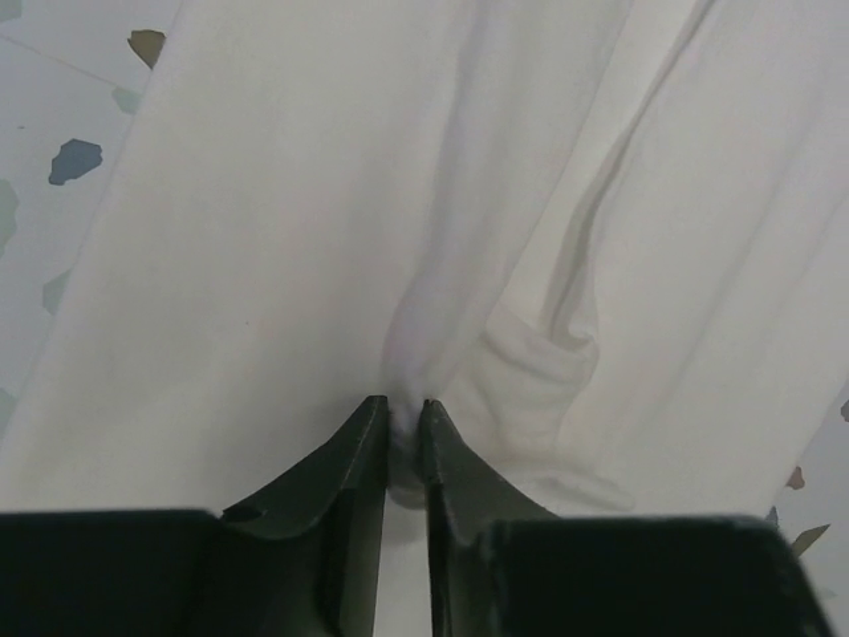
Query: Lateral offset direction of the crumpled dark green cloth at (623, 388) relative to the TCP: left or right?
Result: I can't tell, because I don't see any crumpled dark green cloth.
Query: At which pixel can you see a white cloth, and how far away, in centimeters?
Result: (265, 239), 15 centimetres
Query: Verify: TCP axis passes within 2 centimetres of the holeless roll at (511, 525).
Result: I can't answer that: there isn't a holeless roll in the photo.
